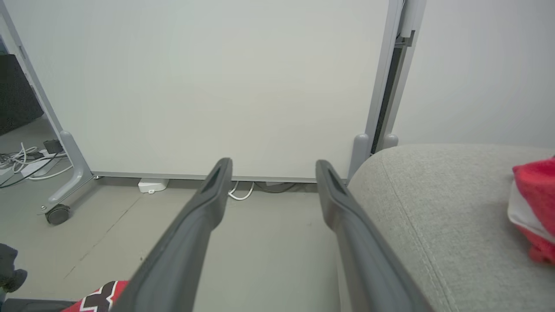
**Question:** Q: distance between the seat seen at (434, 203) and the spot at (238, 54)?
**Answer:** 50 cm

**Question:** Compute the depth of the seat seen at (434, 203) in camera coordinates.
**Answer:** 22 cm

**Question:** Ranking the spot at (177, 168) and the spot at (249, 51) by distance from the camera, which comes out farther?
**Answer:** the spot at (177, 168)

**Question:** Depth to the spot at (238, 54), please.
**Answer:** 53 cm

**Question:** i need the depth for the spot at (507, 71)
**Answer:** 49 cm

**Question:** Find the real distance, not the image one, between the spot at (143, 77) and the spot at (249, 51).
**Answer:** 30 cm

